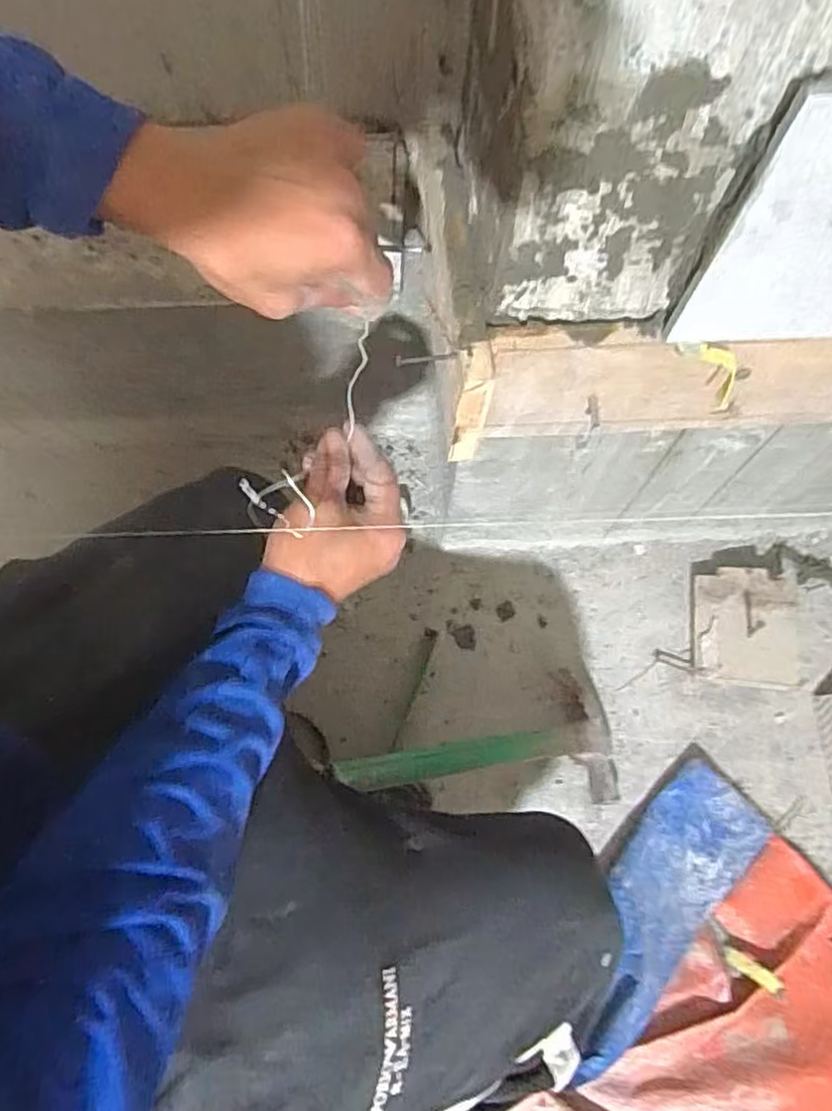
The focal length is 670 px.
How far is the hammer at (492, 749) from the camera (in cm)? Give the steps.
Opposite edges: (331, 766), (616, 779)
Real span across the line of sight ≈ 25.3 cm
Apparent span = √((616 - 331)² + (779 - 766)²) = 285 px
Distance from the camera = focal length · real span / apparent span = 670 · 25.3 / 285 = 59.5 cm
